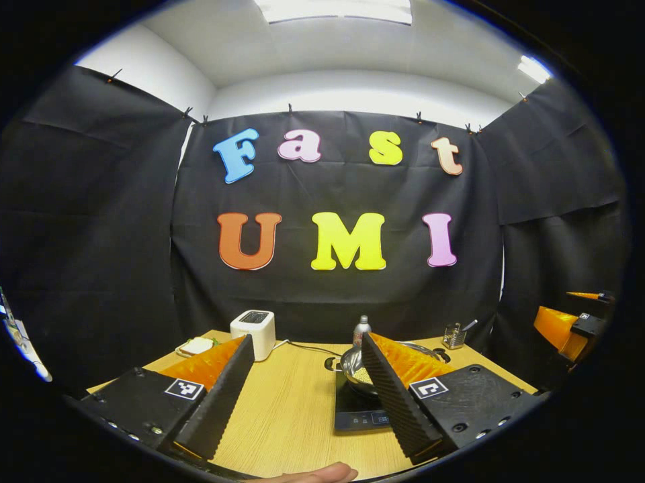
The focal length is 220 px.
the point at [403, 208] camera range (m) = 1.012
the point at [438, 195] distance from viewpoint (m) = 1.014
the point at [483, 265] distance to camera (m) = 0.913
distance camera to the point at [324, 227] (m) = 1.001
